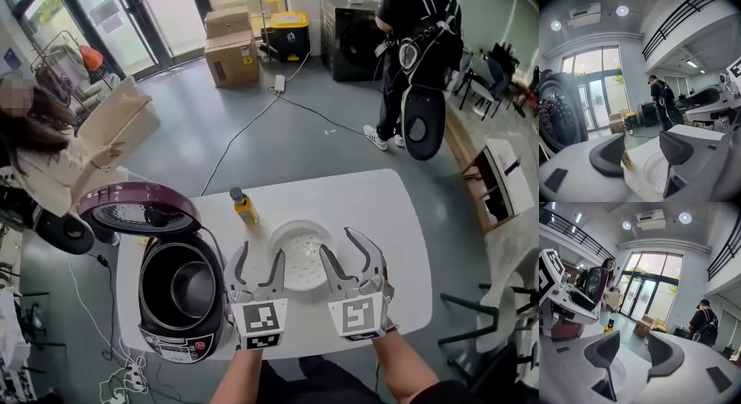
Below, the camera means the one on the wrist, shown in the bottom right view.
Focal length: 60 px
From where this photo was taken, how far away is the spot at <671, 262>?
(A) 1.84 m
(B) 2.76 m
B
If I'm looking through this camera, how far away is the spot at <650, 297>?
(A) 2.99 m
(B) 2.12 m
A
Estimate how far from the lens the spot at <653, 305> is.
(A) 2.90 m
(B) 1.43 m
A
Need depth of the spot at <680, 304> from the camera.
(A) 2.23 m
(B) 3.39 m
A
